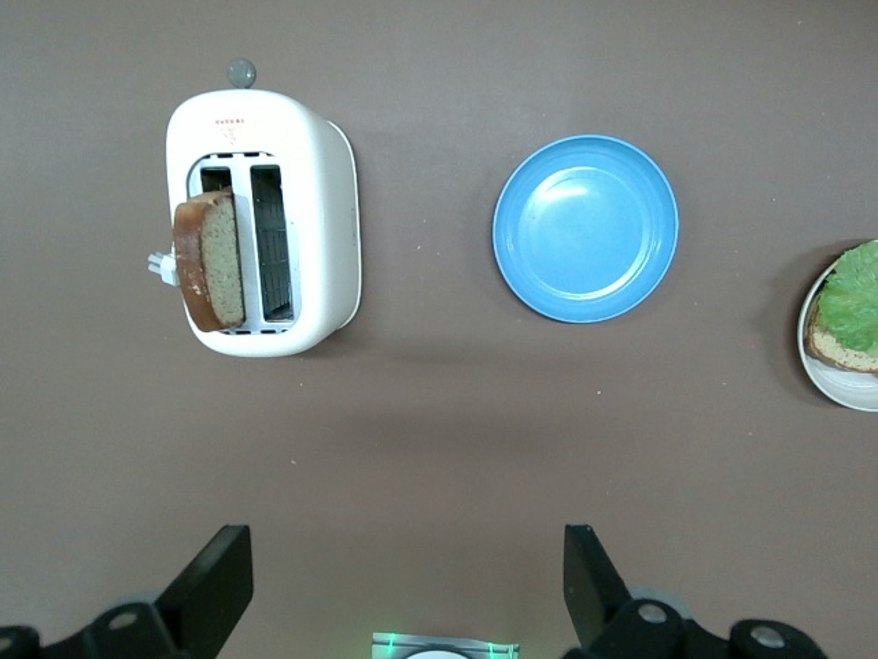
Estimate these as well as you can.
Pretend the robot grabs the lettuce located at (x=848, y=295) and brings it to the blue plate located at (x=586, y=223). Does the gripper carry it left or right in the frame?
left
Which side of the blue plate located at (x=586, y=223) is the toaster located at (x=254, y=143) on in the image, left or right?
left
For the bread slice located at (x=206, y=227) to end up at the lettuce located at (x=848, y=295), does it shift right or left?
right
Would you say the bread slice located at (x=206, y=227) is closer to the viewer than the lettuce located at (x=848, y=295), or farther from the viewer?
closer
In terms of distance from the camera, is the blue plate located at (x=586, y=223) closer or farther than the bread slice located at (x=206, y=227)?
farther
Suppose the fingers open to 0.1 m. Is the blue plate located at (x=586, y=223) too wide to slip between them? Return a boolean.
True
